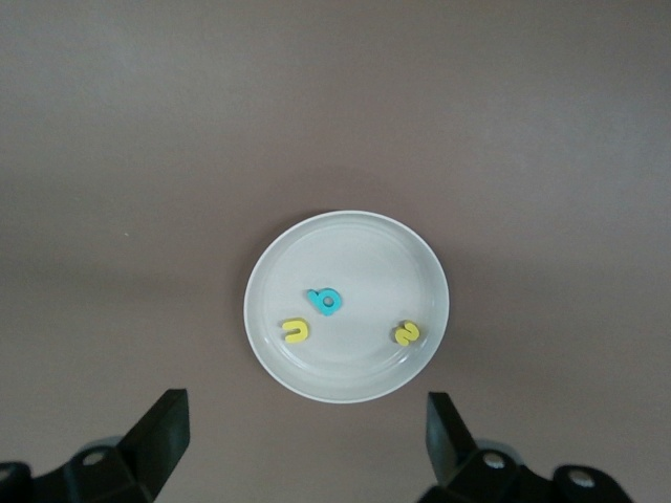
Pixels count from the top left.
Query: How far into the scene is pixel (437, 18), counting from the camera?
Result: 14.1 in
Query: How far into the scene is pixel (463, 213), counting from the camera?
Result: 15.8 in
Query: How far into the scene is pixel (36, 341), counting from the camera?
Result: 15.8 in
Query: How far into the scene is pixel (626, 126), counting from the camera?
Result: 15.4 in
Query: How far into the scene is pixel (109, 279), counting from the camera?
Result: 15.4 in
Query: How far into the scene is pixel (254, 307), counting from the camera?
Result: 15.4 in
